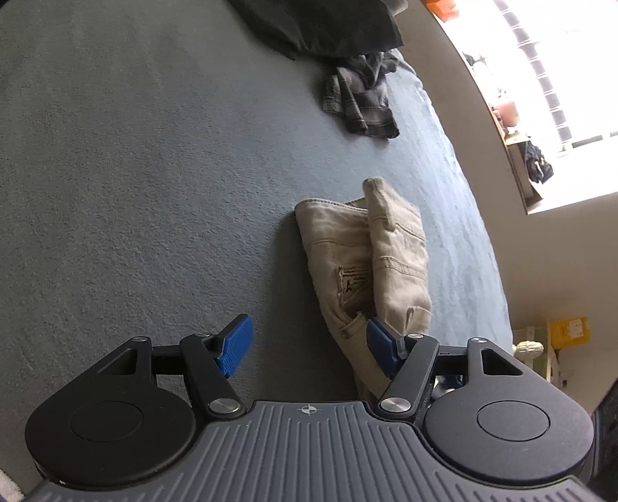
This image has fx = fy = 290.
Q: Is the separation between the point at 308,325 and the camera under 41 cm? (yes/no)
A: yes
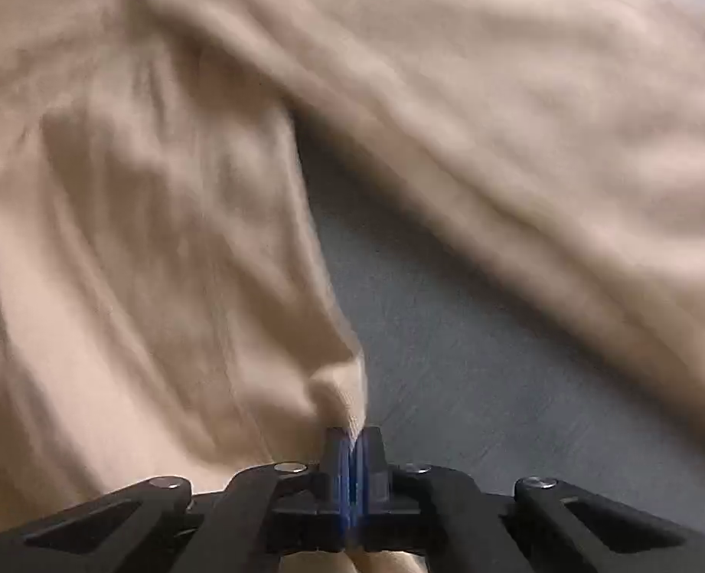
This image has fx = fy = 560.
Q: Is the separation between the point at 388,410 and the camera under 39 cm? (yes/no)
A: yes
